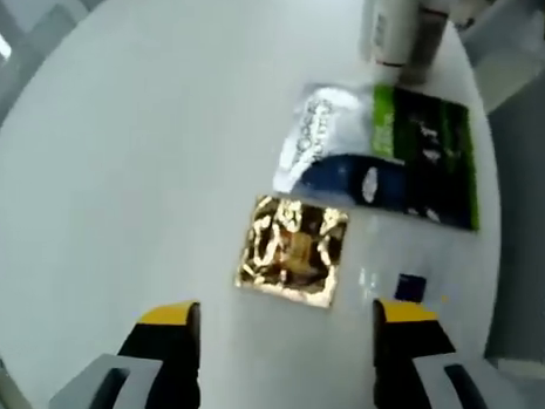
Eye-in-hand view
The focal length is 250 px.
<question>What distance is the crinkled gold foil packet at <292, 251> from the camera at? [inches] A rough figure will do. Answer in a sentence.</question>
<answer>The estimated depth of the crinkled gold foil packet at <292, 251> from the camera is 6 in.</answer>
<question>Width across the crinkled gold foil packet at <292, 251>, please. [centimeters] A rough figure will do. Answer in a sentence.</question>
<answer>For the crinkled gold foil packet at <292, 251>, the width is 6 cm.</answer>
